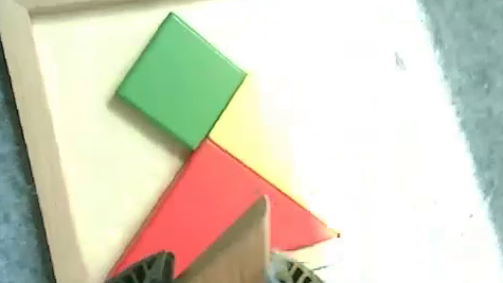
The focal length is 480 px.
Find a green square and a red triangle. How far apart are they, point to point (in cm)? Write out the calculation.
Green square: pixel (182, 81), depth ≈ 17.2 cm
Red triangle: pixel (209, 202), depth ≈ 17.9 cm
Offset across the image ≈ 4.5 cm
Depth offset = 17.9 - 17.2 = 0.7 cm
Distance = √(offset across the image² + depth offset²) = √(4.5² + 0.7²) = 4.6 cm
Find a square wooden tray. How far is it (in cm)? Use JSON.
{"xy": [19, 82], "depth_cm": 16.2}
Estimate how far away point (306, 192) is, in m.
0.190
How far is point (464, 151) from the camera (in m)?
0.218
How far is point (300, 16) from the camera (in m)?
0.188
